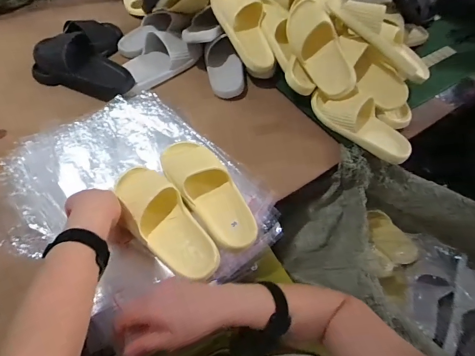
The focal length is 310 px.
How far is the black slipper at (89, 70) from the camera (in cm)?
73.9
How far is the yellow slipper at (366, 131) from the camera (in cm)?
73.3
